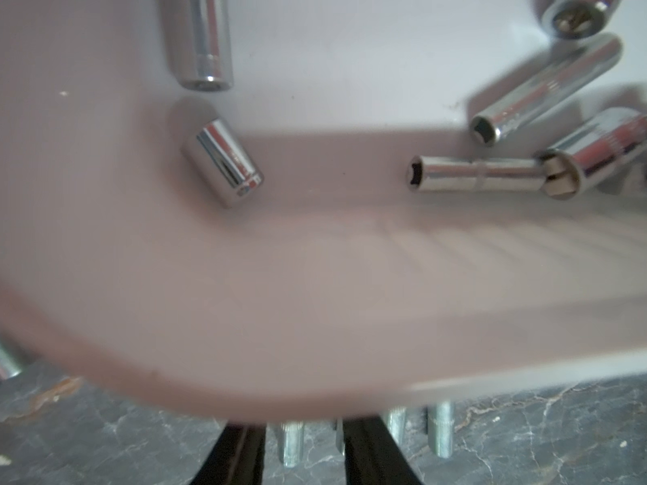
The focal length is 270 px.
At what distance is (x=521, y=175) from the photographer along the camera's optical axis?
0.099 meters

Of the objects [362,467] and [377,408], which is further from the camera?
[362,467]

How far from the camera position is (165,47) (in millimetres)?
72

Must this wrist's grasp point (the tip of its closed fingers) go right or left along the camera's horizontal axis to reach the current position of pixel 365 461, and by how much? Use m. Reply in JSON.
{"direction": "right", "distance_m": 0.017}

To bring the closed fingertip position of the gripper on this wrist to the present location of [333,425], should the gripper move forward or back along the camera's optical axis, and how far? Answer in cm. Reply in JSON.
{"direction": "forward", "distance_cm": 3.7}

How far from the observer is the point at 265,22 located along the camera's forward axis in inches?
3.03

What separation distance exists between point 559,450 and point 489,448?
0.051m

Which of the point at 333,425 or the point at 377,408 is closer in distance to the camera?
the point at 377,408

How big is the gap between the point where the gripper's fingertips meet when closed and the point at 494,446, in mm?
132

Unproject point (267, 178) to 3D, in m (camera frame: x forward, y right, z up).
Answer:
(0.088, -0.019, 0.020)

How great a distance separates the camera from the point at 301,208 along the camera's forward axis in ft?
0.300

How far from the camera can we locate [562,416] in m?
0.163

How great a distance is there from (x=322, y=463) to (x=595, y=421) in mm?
163

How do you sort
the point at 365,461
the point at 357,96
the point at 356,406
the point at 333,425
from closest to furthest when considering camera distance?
the point at 356,406 → the point at 365,461 → the point at 357,96 → the point at 333,425

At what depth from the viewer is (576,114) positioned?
0.349 ft

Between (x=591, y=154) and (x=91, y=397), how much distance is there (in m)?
0.201

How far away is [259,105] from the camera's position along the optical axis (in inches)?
3.25

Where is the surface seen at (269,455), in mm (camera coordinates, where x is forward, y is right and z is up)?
(129, -26, -95)

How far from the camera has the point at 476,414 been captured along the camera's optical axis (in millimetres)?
149

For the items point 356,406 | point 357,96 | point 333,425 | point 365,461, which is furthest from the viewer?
point 333,425

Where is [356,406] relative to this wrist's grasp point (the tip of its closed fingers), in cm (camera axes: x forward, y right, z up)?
(-5.3, 1.2, 2.6)

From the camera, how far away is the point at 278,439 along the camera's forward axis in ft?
0.418

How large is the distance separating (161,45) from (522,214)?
0.430ft

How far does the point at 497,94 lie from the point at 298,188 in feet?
0.249

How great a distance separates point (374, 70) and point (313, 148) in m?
0.029

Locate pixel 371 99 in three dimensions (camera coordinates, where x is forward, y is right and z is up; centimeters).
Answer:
(8.9, 1.5, 4.4)

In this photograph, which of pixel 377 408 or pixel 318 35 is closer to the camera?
pixel 377 408
